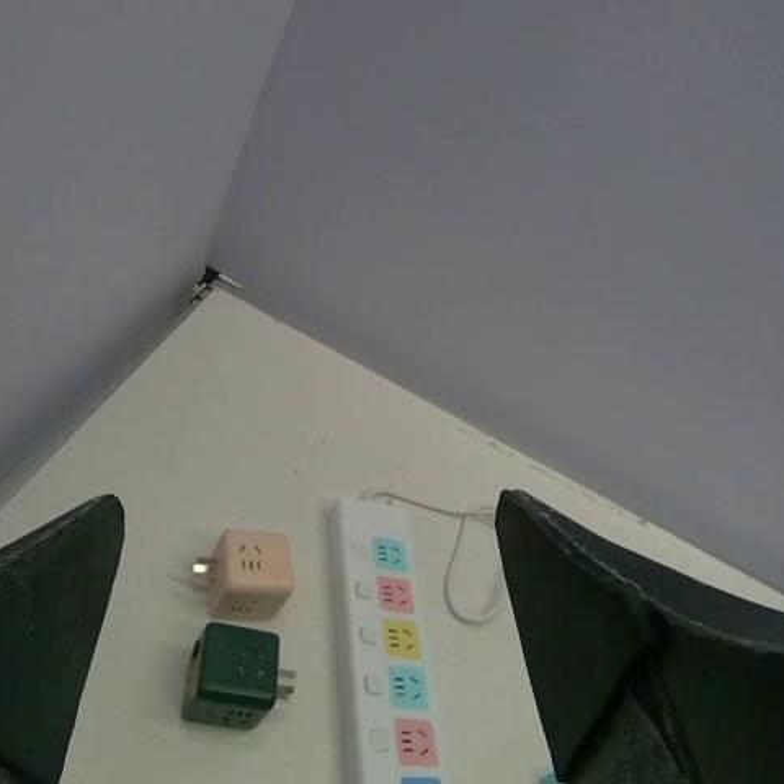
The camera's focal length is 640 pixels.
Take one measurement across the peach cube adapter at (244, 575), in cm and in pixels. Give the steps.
Real span ≈ 8.7 cm
Edges: (194, 572), (294, 578)
Span in the image = √((294 - 194)² + (578 - 572)²) = 100 px
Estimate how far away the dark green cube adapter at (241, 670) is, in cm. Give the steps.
Real span ≈ 7.1 cm
Edges: (232, 727), (249, 627)
Span in the image = √((249 - 232)² + (727 - 627)²) = 101 px
Depth = focal length × real span / span in the image = 640 × 7.1 / 101 = 45.0 cm
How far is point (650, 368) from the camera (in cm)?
77.0
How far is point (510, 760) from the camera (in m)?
0.543
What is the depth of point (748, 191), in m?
0.632
